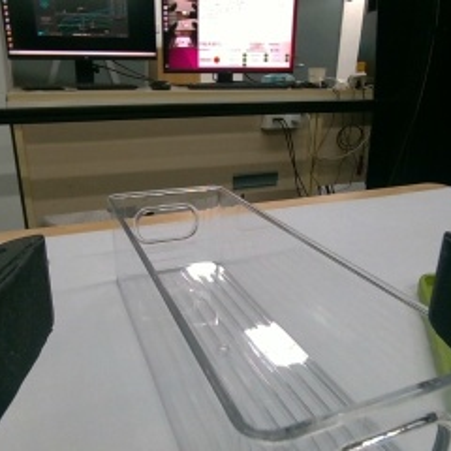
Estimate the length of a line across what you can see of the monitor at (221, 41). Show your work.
Actual span ≈ 59.4 cm
Edge pixels: (162, 41), (294, 41)
Span in pixels = 294 − 162 = 132 px
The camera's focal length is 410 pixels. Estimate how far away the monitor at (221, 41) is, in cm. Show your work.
Depth = focal length × actual span / span in pixels = 410 × 59.4 / 132 = 184.5 cm
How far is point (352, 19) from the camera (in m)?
2.862
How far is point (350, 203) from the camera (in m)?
0.557
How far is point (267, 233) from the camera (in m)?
0.280
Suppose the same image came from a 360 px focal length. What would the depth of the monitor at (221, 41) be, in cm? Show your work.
Depth = focal length × actual span / span in pixels = 360 × 59.4 / 132 = 162.0 cm
